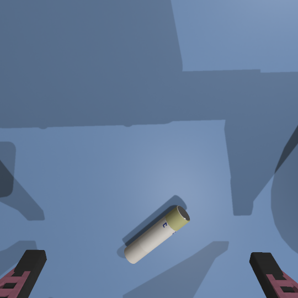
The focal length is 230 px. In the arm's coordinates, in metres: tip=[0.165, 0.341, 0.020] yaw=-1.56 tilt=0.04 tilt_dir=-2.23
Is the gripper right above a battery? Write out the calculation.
Battery: pixel (157, 234)
Going straight down, the gripper lands at: (147, 241)
Gap right in the image ≈ 0.005 m
Gap up in the image ≈ 0.005 m
Image right, in the arm's axes = (cos(yaw), sin(yaw)) = (cos(-1.56), sin(-1.56)) = (0.011, -1.000)
Image up, in the arm's axes = (-sin(yaw), cos(yaw)) = (1.000, 0.011)
Move = gap right × image right + gap up × image up = 0.005 × (0.011, -1.000) + 0.005 × (1.000, 0.011) = (0.005, -0.005) m
Goal = tip + move = (0.165, 0.341) + (0.005, -0.005) = (0.170, 0.336) m
Length of the move = √(0.005² + (-0.005)²) = 0.007 m
Lined up (within 0.02 m)? 0.007 < 0.02, so yes
